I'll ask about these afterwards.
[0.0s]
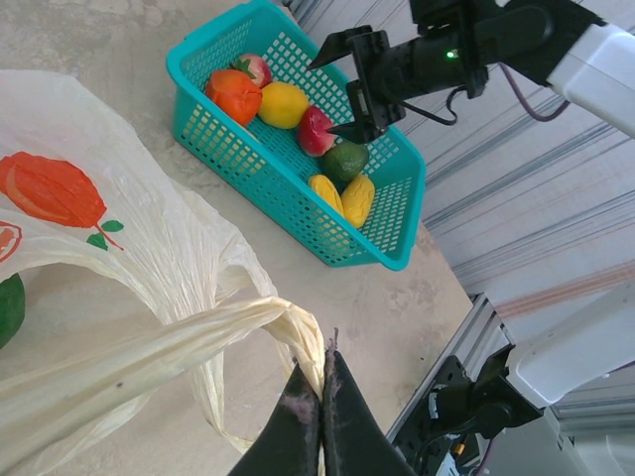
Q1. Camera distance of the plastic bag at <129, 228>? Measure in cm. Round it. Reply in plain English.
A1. 25 cm, roughly.

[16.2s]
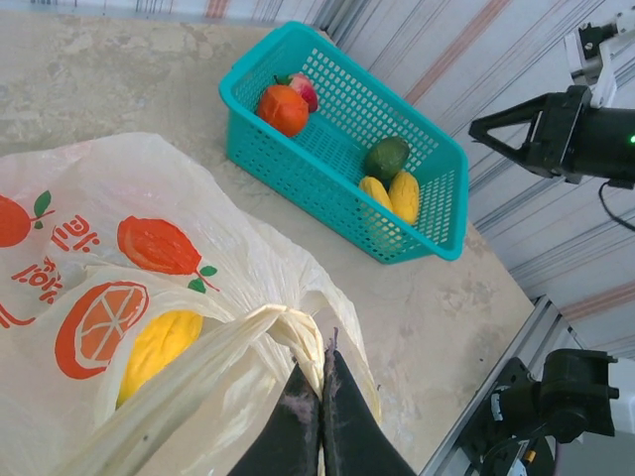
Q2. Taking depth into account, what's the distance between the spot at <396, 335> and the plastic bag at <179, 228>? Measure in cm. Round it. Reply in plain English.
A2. My estimate is 33 cm.

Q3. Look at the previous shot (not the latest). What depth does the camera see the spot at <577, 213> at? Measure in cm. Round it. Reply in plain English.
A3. I'd say 64 cm.

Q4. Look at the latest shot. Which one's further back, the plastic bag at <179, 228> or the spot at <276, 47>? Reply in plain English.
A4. The spot at <276, 47> is further away.

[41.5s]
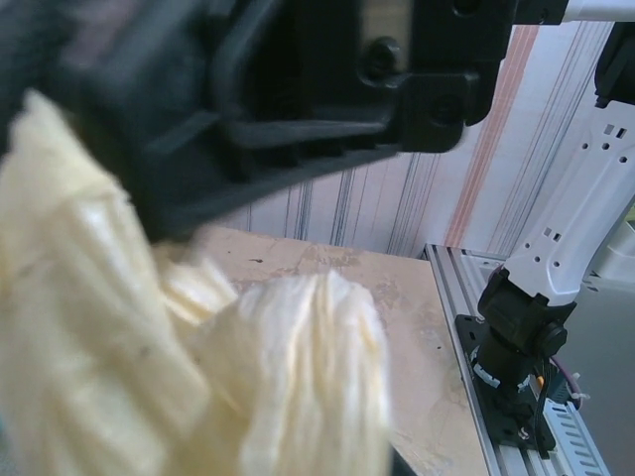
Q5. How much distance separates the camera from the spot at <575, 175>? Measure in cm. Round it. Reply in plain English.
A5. 36 cm, roughly.

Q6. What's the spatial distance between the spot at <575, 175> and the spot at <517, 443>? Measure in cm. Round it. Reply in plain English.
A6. Roughly 29 cm.

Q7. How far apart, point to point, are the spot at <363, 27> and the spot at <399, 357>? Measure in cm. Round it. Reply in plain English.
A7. Close to 48 cm.

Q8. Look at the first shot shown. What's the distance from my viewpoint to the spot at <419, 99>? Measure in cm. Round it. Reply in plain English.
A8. I'd estimate 74 cm.

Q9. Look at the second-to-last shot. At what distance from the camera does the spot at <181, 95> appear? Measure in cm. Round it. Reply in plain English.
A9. Somewhere near 53 cm.

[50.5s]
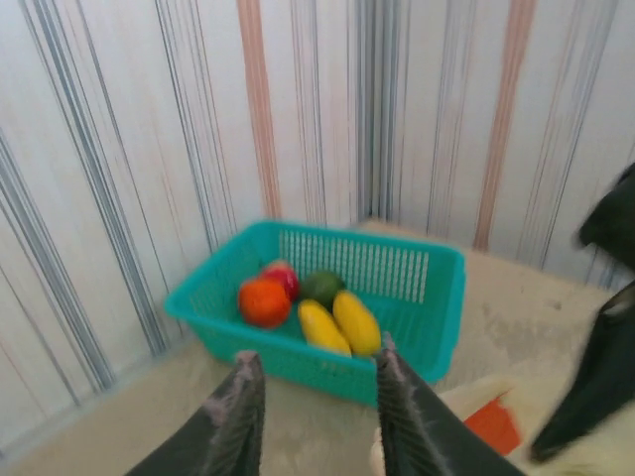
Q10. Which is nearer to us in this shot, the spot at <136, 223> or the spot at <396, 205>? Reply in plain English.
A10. the spot at <136, 223>

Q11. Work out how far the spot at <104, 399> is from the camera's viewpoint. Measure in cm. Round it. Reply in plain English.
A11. The camera is 51 cm from the spot at <104, 399>.

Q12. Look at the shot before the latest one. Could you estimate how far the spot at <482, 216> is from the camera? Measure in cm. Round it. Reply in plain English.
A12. That's 73 cm.

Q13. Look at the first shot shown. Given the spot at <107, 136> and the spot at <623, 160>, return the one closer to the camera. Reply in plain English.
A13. The spot at <107, 136> is closer.

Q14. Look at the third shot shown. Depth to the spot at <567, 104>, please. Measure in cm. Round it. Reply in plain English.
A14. Somewhere near 62 cm.

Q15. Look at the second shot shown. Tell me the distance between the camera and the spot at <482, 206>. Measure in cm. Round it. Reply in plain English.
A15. 78 cm.

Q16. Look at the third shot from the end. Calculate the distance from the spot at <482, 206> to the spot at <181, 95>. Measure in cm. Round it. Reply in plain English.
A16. ~59 cm

